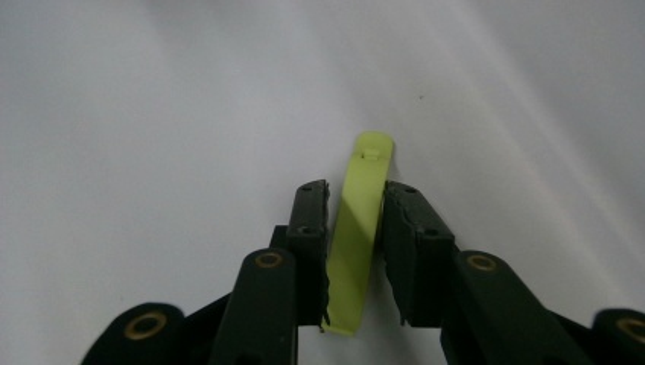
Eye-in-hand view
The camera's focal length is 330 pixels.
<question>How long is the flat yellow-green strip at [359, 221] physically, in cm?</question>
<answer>roughly 7 cm</answer>
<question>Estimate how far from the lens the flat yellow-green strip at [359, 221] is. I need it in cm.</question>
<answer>roughly 9 cm</answer>
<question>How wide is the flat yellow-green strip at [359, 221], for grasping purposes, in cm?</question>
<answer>roughly 1 cm</answer>
